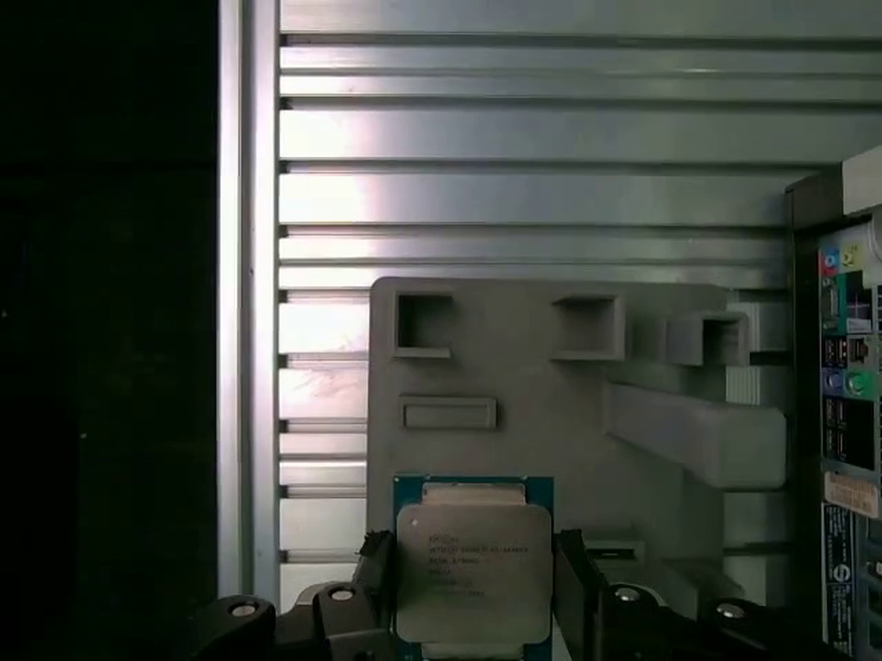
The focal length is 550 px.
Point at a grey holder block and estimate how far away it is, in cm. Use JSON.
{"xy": [731, 446], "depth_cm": 19.1}
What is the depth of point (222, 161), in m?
0.333
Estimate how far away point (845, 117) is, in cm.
34.1
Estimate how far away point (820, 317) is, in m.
0.319
